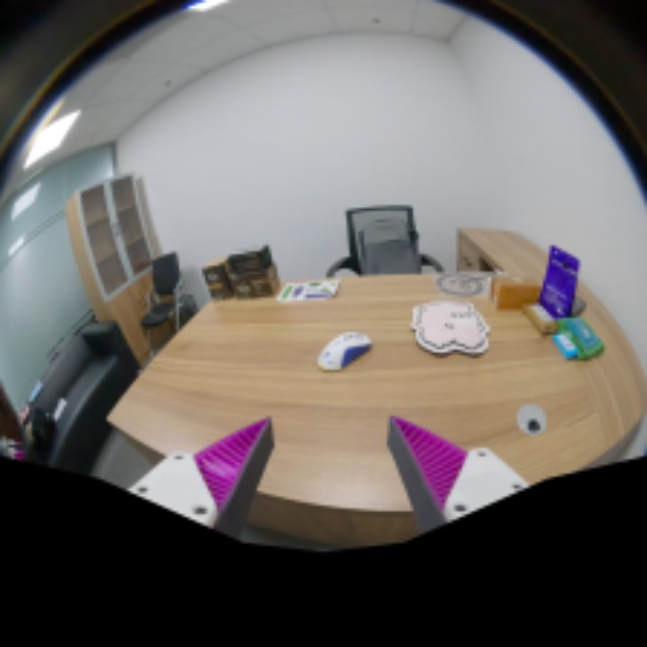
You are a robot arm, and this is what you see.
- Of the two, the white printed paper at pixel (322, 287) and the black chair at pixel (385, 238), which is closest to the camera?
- the white printed paper
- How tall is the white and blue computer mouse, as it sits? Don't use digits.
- three centimetres
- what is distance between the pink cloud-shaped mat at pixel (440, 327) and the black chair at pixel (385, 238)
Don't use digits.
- ninety-nine centimetres
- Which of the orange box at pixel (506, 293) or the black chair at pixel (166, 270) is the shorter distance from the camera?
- the orange box
